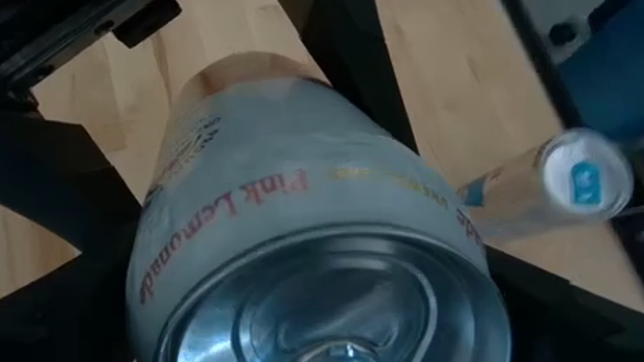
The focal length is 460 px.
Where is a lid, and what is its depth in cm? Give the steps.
Position in the image: (349, 326)
Opposite edges: (168, 323), (507, 323)
Size in pixels = 507 − 168 = 339 px
Actual size ≈ 5.5 cm
Distance from the camera = focal length × actual size ÷ size in pixels = 460 × 5.5 ÷ 339 = 7.5 cm
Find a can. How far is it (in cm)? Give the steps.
Position in the image: (315, 302)
Opposite edges: (136, 243), (480, 243)
Size in pixels = 480 − 136 = 344 px
Actual size ≈ 6.1 cm
Distance from the camera = focal length × actual size ÷ size in pixels = 460 × 6.1 ÷ 344 = 8.2 cm
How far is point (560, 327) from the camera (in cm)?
6.6
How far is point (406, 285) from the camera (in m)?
0.075
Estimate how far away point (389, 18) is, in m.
0.438
